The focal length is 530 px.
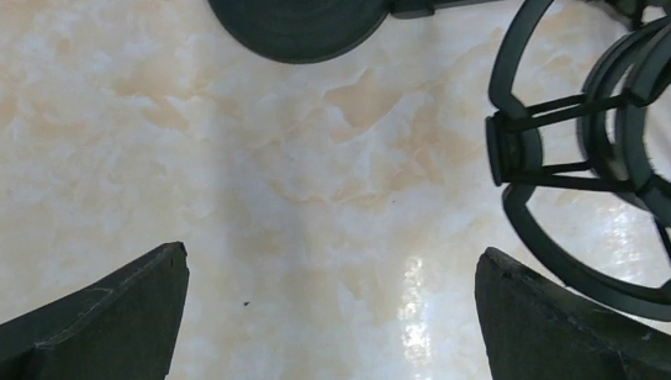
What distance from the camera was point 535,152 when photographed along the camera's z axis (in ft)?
0.41

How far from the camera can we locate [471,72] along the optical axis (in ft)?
0.94

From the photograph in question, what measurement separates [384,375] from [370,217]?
90 mm

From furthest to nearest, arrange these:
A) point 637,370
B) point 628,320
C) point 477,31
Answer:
point 477,31, point 628,320, point 637,370

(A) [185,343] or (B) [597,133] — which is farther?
(A) [185,343]

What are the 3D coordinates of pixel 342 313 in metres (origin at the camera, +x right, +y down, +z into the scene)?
(0.004, 0.070, 0.302)

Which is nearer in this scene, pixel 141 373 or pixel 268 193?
pixel 141 373

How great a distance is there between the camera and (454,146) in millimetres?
291

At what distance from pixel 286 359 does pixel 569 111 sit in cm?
23.2

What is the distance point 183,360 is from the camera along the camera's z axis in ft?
1.02

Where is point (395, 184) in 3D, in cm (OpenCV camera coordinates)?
(3.3, -0.3, 29.5)

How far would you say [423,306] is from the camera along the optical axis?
298 millimetres

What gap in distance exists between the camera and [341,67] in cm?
29.4

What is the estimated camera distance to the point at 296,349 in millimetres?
306

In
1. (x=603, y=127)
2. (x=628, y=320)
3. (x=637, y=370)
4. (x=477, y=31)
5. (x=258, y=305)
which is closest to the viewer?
(x=637, y=370)

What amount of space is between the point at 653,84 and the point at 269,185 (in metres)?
0.22

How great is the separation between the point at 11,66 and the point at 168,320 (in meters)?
0.26

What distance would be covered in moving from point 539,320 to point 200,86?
0.24 m

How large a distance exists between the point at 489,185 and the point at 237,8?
0.542ft

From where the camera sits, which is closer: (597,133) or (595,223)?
(597,133)

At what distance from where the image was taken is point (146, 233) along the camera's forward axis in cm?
31.0

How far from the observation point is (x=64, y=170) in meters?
0.31

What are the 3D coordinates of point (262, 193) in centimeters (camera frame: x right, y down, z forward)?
(-4.2, 0.2, 30.2)
